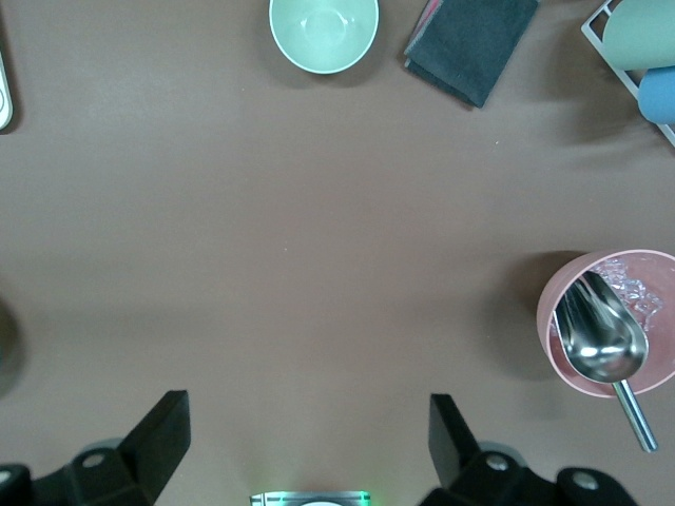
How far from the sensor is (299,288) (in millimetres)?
579

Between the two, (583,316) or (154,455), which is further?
(583,316)

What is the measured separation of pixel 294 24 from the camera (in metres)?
0.483

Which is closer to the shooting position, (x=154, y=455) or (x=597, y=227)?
(x=154, y=455)

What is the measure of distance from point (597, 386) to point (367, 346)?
311mm

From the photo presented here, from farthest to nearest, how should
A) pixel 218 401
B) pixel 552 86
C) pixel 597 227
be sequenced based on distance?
pixel 218 401 → pixel 597 227 → pixel 552 86

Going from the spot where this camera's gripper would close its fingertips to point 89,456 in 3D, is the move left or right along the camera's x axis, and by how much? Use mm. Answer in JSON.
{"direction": "left", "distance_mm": 56}

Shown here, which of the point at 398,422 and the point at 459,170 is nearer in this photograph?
the point at 459,170

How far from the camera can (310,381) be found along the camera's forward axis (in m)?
0.615

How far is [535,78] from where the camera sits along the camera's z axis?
51.4 cm

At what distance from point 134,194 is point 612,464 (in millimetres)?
840

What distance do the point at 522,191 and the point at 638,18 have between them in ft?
0.709

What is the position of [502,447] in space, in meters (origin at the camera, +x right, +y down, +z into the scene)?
(0.259, 0.308, 0.646)

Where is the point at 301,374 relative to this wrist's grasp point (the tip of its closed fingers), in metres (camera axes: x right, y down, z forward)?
(-0.048, 0.121, 0.448)

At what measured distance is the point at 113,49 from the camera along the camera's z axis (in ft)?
1.641

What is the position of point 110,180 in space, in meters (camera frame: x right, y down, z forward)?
(-0.306, -0.098, 0.538)

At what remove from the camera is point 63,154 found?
52.9 cm

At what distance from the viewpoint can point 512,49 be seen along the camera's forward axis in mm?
489

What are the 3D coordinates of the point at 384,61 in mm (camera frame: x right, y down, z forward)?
(55, -241, 508)

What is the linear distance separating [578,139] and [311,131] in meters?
0.351

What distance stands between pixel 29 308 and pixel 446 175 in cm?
61.7

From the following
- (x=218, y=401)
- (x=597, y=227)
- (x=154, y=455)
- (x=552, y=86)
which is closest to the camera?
(x=154, y=455)

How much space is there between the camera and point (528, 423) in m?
0.637

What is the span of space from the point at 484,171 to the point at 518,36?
16.3cm

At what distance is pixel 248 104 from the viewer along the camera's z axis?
1.700 ft

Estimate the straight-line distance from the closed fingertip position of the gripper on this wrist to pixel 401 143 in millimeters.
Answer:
431

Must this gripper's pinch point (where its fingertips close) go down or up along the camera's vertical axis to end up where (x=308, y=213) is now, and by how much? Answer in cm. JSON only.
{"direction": "up", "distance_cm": 11.5}
